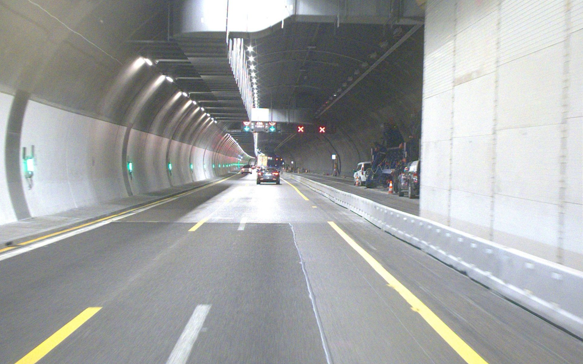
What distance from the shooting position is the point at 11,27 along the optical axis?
21.5m

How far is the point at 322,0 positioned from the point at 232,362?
23545 mm

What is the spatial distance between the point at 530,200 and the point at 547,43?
88.5 inches

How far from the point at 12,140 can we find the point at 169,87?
75.5 feet

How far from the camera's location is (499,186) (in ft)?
55.7

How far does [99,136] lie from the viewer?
36.7 meters

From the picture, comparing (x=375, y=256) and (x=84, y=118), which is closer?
(x=375, y=256)

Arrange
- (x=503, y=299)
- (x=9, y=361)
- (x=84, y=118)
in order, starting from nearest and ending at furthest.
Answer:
(x=9, y=361) < (x=503, y=299) < (x=84, y=118)

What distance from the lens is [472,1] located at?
19.9 metres

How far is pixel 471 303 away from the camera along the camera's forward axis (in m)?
11.4

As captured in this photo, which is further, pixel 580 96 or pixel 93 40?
pixel 93 40

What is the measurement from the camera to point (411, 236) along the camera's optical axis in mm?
20986

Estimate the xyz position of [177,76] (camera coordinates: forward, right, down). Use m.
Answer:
(44.72, -4.90, -4.47)

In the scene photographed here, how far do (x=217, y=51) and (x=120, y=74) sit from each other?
3.38m

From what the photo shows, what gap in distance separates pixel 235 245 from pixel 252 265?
391 centimetres

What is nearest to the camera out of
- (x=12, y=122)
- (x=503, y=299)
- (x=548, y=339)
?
(x=548, y=339)

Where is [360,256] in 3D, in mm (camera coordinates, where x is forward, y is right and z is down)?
(17232, 1145, 1226)

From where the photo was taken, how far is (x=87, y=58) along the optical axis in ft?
96.2

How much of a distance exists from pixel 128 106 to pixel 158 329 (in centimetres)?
3174

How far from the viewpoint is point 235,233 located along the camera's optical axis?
73.9 ft

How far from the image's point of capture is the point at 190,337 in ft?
29.9

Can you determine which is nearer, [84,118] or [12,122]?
[12,122]

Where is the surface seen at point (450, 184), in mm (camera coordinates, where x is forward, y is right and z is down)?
(21919, 3337, 42)
